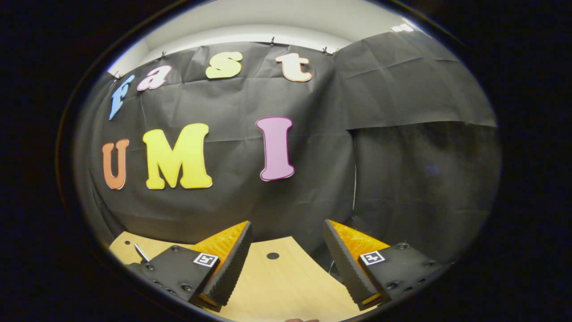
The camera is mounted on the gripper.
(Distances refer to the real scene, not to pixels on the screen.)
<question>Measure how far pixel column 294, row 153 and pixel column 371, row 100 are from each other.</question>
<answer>Around 510 millimeters.</answer>
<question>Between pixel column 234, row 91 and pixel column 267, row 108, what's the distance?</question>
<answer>Close to 208 millimeters.</answer>
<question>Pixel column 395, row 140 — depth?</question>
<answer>The camera is 518 millimeters from pixel column 395, row 140.</answer>
